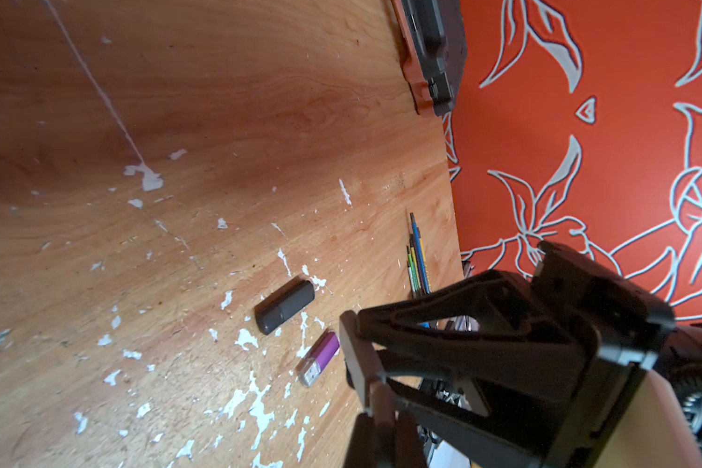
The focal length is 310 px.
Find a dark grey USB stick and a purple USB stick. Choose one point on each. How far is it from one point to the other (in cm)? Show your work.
Dark grey USB stick: at (284, 305), depth ≈ 23.2 cm
Purple USB stick: at (319, 358), depth ≈ 26.6 cm
Difference in the image plane ≈ 5.1 cm
Depth difference = 26.6 - 23.2 = 3.4 cm
Distance = √(difference in the image plane² + depth difference²) = √(5.1² + 3.4²) = 6.1 cm
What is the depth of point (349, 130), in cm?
32.7
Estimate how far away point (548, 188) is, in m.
0.66
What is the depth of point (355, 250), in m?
0.33
